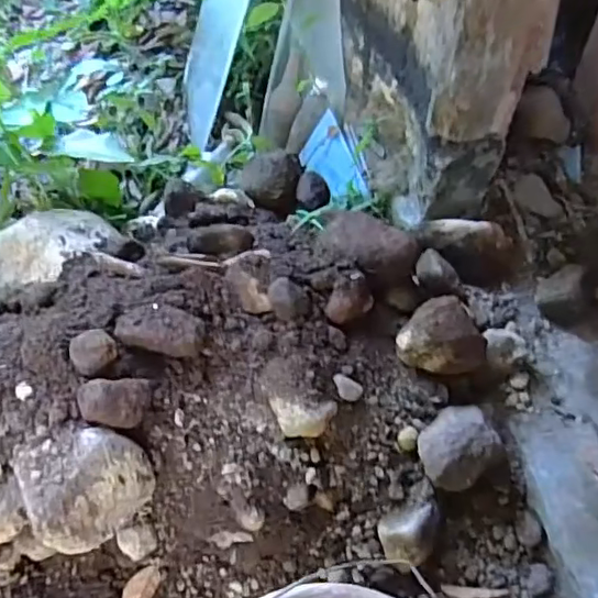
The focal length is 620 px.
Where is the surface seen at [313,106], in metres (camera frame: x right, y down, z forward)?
(0.031, -0.396, 1.278)

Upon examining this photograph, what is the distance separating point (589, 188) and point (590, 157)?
89mm

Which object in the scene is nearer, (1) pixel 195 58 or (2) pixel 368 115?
(2) pixel 368 115

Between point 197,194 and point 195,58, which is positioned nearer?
point 197,194

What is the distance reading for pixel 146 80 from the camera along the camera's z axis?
156.0cm

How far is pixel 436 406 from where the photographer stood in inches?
30.31

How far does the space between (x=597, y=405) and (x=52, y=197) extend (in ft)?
3.570

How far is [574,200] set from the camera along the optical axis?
102.1 cm

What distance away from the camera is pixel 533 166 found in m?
1.063

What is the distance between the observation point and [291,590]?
47.9 cm

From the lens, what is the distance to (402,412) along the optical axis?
2.414 feet

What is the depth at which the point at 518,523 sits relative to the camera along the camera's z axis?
0.748 metres

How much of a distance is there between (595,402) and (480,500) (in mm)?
207

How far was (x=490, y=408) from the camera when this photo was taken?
0.800 m

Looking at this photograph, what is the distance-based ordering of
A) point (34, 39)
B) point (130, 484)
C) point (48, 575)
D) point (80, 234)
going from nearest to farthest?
point (130, 484) < point (48, 575) < point (80, 234) < point (34, 39)

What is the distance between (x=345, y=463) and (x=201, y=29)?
1.132 m

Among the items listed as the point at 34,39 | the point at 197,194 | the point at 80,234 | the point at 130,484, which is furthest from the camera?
the point at 34,39

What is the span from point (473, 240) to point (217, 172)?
594 millimetres

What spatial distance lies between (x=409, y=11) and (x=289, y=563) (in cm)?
80.2

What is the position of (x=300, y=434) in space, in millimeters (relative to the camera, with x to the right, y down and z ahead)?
(2, 154, 695)

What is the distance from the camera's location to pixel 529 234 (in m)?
0.981

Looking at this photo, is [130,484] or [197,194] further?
[197,194]

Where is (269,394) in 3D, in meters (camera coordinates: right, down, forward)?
(-0.033, 0.109, 0.701)
